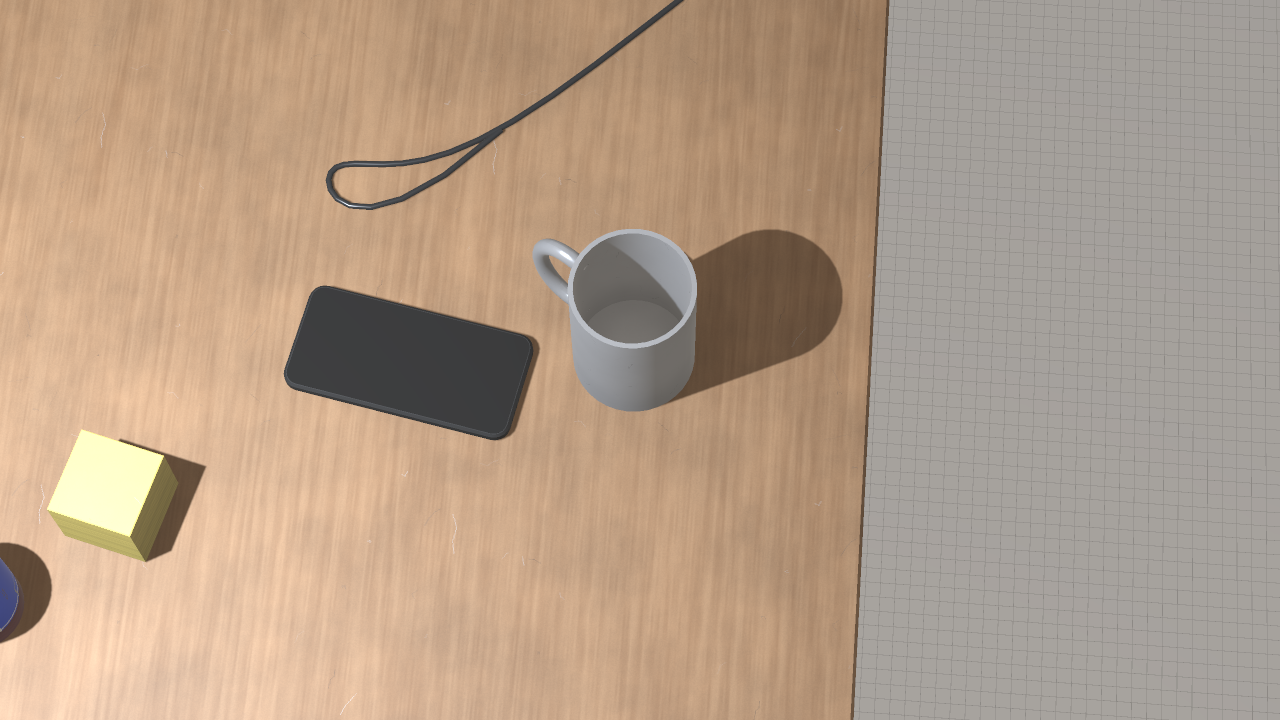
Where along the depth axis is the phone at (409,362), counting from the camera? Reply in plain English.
1.64 metres, roughly.

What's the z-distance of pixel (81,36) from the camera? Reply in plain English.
Roughly 1.74 metres from the viewpoint.

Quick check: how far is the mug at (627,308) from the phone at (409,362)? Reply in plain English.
0.14 metres or so.

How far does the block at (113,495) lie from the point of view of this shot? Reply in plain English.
It's roughly 1.57 metres from the lens.

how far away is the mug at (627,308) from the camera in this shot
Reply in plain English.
The depth is 1.66 metres.

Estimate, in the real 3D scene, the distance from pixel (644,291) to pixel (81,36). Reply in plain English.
It's about 0.41 metres.

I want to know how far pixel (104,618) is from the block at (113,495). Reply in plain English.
Estimated: 0.08 metres.

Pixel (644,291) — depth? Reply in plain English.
I'd estimate 1.65 metres.

